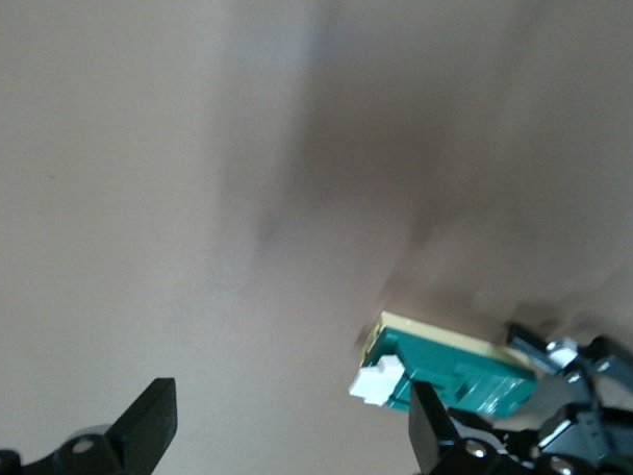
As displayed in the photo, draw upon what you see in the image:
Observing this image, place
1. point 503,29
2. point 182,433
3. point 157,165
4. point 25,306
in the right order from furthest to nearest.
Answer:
point 182,433 → point 25,306 → point 157,165 → point 503,29

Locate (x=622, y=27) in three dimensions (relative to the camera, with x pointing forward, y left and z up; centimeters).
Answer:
(19.0, -14.6, 10.0)

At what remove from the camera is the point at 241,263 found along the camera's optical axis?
0.27 m

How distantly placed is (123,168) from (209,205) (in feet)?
0.18

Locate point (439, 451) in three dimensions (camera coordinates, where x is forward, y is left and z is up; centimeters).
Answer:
(11.1, -3.5, -6.0)

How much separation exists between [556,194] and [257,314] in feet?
0.68

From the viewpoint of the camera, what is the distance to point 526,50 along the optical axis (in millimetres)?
197

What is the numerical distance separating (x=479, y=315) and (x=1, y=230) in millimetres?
326

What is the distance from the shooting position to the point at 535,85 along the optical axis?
20.5cm

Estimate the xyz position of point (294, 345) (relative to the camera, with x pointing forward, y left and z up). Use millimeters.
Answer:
(302, 17, -81)

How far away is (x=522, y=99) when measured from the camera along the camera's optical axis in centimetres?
20.9

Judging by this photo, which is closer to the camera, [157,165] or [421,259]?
[157,165]

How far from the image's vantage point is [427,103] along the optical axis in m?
0.21

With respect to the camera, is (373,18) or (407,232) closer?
(373,18)

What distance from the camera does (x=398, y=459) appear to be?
37.0cm

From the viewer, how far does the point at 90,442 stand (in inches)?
4.23

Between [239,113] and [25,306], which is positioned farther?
[25,306]

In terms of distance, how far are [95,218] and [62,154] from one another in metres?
0.04

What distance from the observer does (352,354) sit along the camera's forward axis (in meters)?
0.30

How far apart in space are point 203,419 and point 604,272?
0.33m

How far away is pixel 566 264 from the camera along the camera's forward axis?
25.6cm

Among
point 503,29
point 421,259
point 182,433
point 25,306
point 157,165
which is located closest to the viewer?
point 503,29

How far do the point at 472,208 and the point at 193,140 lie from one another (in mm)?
168
